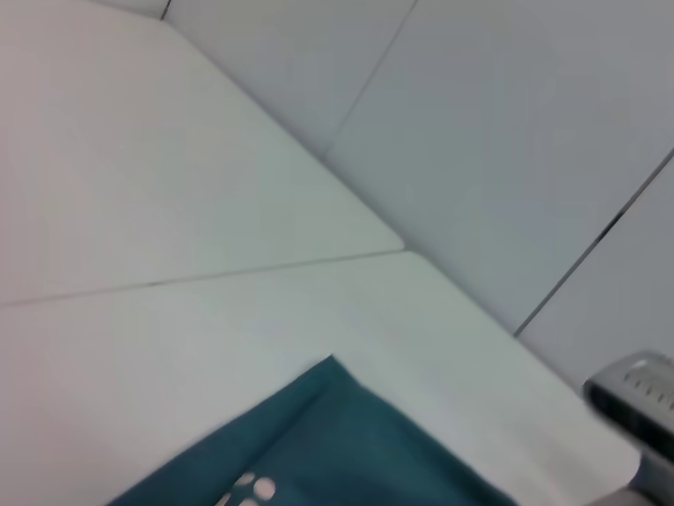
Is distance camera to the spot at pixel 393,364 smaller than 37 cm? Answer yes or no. no
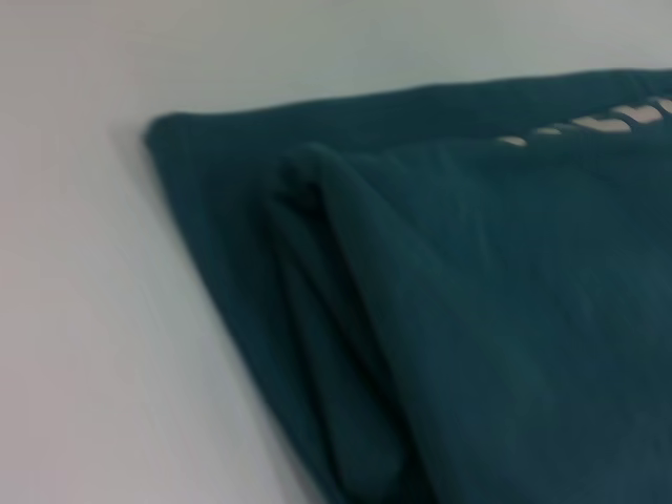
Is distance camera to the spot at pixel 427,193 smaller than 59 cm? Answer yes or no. yes
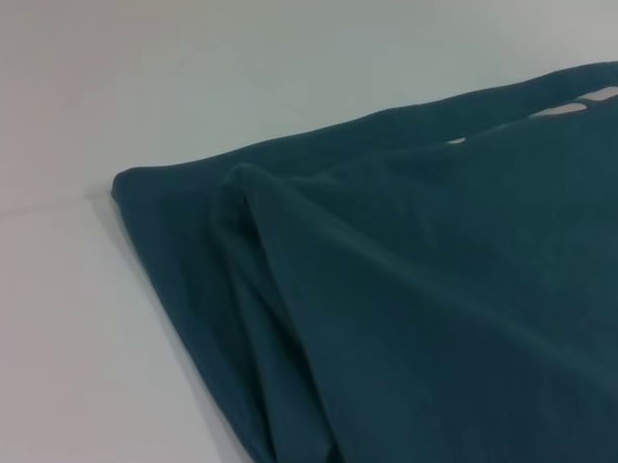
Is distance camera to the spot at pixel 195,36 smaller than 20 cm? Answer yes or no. no
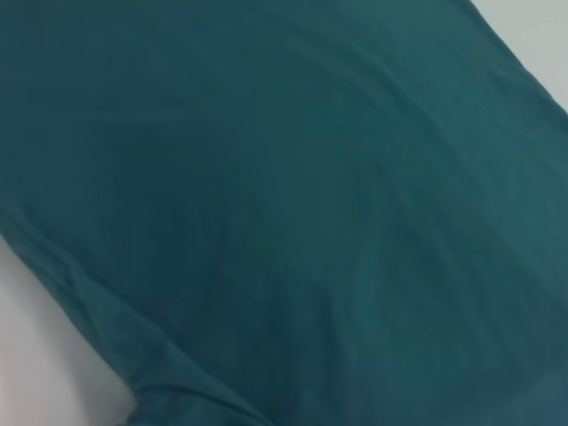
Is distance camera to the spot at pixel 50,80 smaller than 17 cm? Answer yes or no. no
